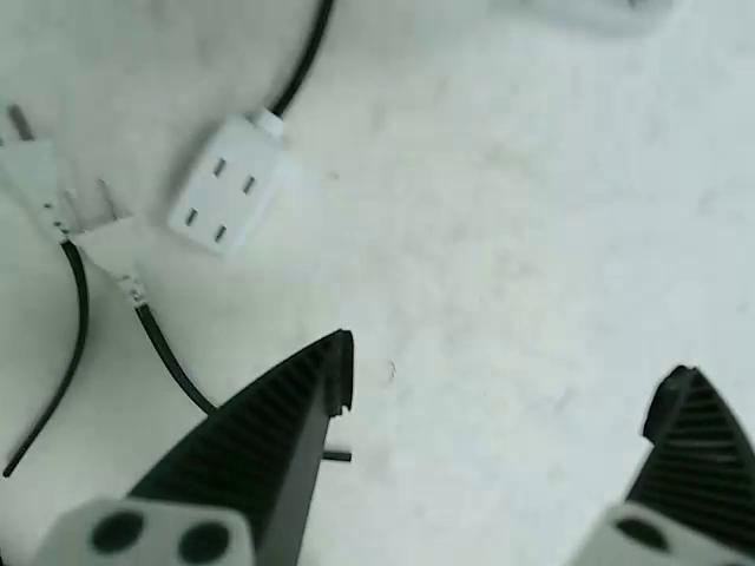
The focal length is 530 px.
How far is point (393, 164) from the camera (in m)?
0.22
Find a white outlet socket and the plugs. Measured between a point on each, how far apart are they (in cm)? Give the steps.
White outlet socket: at (230, 182), depth ≈ 21.9 cm
Plugs: at (43, 186), depth ≈ 22.3 cm
Gap in the image plane ≈ 7.8 cm
Depth gap = 22.3 − 21.9 = 0.4 cm
Straight-line distance = √(gap in the image plane² + depth gap²) = √(7.8² + 0.4²) = 7.8 cm
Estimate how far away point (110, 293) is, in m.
0.24
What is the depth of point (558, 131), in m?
0.21
